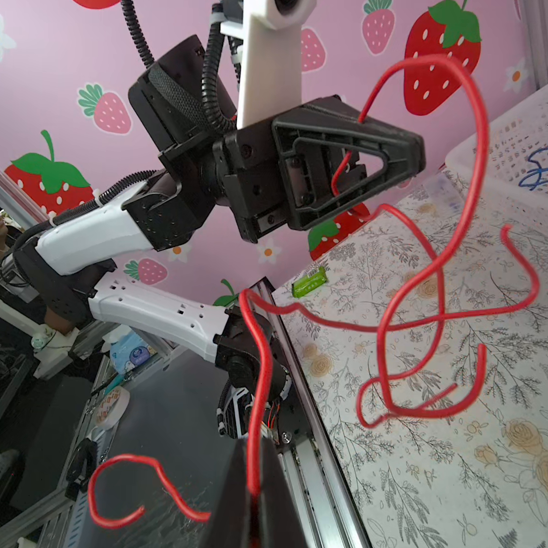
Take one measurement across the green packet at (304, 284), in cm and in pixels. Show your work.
Actual span ≈ 7.9 cm
Edge pixels: (291, 293), (325, 273)
Apparent span = sqrt((325 - 291)^2 + (293 - 273)^2) = 39 px
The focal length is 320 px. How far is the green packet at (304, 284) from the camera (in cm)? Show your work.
Depth = focal length * actual span / apparent span = 320 * 7.9 / 39 = 64.8 cm
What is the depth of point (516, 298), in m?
0.408
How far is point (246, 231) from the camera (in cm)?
21.4
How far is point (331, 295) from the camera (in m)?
0.614
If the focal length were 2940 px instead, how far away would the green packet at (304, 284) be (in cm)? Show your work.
Depth = focal length * actual span / apparent span = 2940 * 7.9 / 39 = 595.5 cm
